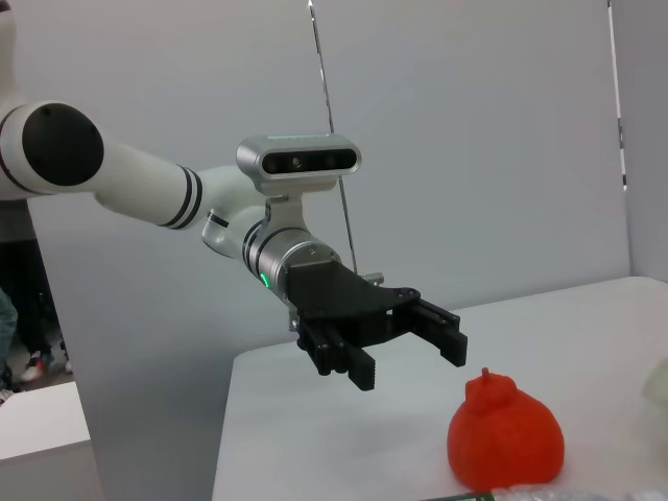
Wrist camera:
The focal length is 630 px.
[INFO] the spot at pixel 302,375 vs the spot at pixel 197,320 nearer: spot at pixel 302,375
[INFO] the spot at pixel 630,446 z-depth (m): 0.50
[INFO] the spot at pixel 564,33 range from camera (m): 0.87
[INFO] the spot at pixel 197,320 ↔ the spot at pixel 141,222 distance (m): 0.15
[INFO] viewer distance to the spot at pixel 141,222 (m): 0.84
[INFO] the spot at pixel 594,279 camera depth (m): 0.94
